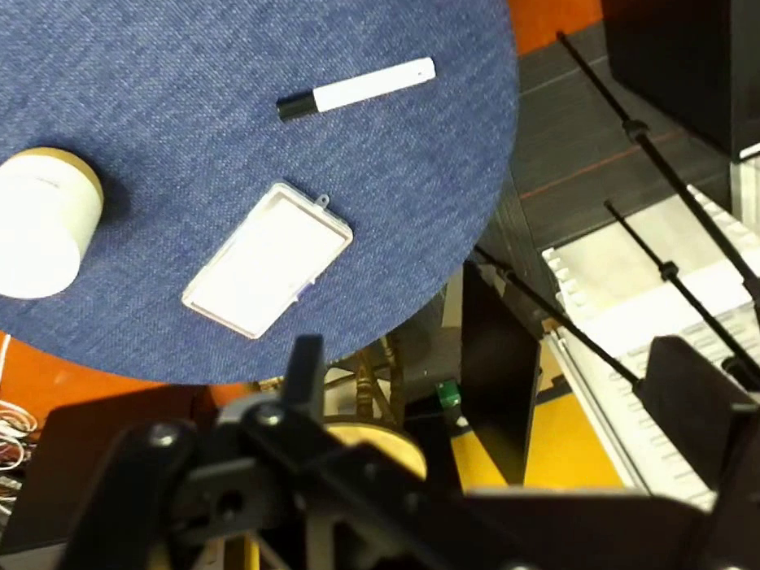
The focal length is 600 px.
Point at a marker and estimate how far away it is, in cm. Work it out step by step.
Location: (411, 73)
Edges: (278, 111), (433, 67)
Apparent size = √((433 - 278)² + (111 - 67)²) = 161 px
Real size ≈ 14.2 cm
Depth = focal length · real size / apparent size = 600 · 14.2 / 161 = 52.9 cm
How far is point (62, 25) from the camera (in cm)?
46.8
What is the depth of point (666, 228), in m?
1.578
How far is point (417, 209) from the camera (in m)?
0.616
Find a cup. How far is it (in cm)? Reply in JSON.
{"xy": [17, 237], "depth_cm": 44.2}
